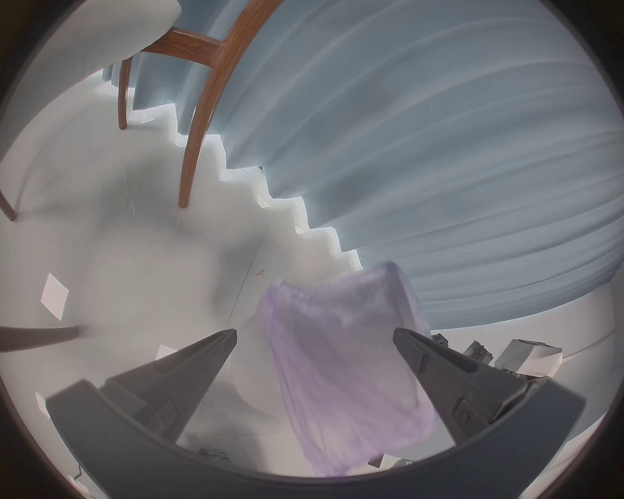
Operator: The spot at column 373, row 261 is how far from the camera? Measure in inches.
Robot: Close to 34.0 inches.
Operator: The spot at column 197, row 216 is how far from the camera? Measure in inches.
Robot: Close to 16.6 inches.
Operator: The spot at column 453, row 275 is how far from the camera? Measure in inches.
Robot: Close to 29.2 inches.
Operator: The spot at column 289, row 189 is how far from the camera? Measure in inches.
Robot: Close to 21.6 inches.
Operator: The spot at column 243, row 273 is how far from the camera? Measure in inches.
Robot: Close to 19.0 inches.
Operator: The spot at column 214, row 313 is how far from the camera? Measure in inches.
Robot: Close to 15.4 inches.
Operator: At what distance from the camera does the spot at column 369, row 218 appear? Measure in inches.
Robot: About 26.9 inches.
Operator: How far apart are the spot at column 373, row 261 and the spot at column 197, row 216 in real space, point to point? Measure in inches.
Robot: ~31.6 inches
